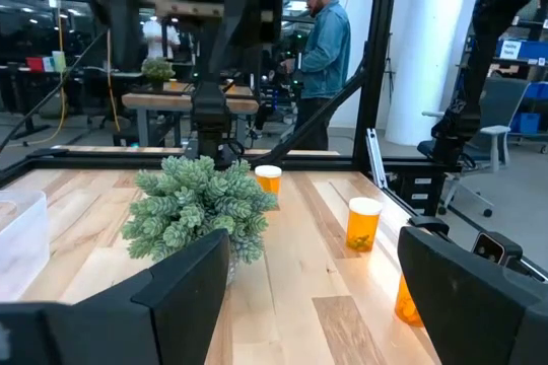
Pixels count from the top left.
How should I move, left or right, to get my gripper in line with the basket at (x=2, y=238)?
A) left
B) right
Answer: A
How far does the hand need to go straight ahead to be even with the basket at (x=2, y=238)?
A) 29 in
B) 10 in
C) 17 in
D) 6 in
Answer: D
